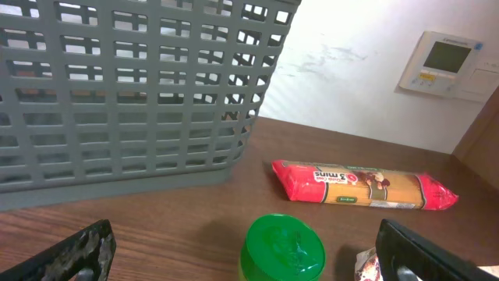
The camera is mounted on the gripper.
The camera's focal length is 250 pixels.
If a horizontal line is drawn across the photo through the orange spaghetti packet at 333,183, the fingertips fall below it.
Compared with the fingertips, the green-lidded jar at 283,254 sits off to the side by 27 millimetres to the right.
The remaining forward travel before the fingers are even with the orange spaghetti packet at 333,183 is 244 millimetres.
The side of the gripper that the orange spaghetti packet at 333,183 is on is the right.
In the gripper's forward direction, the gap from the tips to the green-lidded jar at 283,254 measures 67 millimetres.
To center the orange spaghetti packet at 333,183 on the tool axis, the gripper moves 126 millimetres to the right and 145 millimetres down.
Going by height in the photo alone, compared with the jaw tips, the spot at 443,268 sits lower.
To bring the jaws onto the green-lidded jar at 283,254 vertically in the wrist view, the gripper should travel 88 millimetres down.
